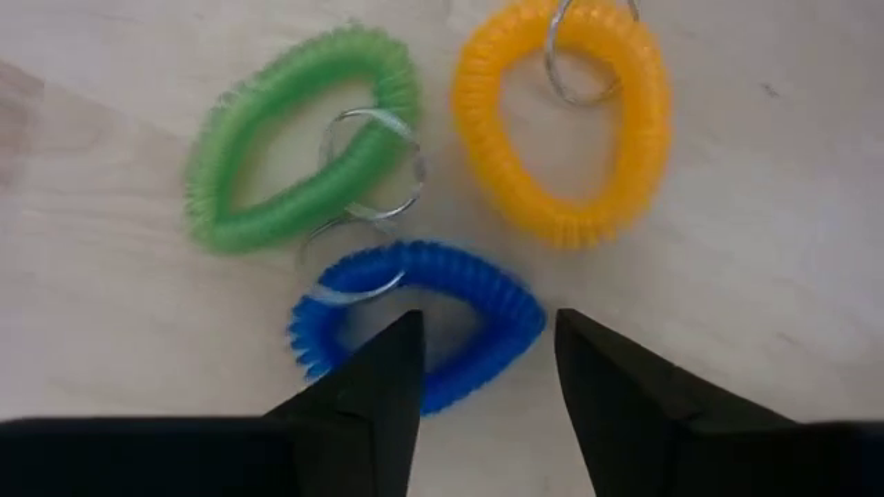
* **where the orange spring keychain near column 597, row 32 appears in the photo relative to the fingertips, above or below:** above
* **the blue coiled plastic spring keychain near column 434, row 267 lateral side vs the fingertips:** left
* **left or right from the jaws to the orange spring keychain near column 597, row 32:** right
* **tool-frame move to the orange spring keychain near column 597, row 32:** right 0.8 inches / up 2.6 inches / forward 0.2 inches
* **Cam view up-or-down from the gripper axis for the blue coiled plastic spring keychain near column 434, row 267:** up
